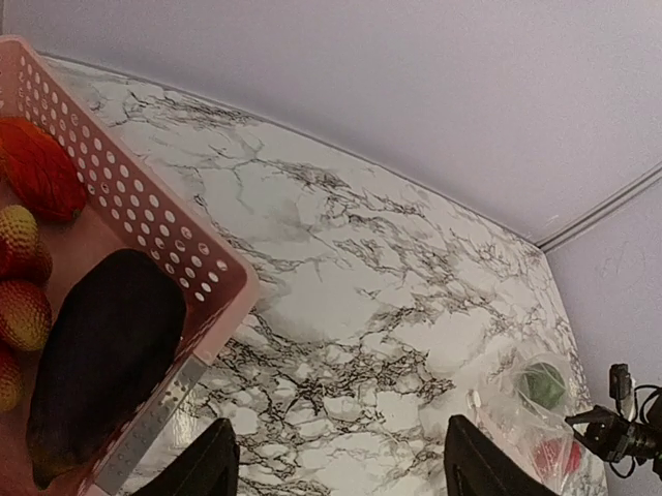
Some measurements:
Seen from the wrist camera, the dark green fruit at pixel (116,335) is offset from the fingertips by 4.4 inches left.
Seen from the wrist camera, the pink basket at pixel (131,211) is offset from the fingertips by 5.6 inches left.
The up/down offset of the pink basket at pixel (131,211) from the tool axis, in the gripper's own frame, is 1.1 inches up.
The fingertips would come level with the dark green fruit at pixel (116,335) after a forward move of 2.2 inches.
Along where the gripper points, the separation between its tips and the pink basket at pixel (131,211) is 5.5 inches.
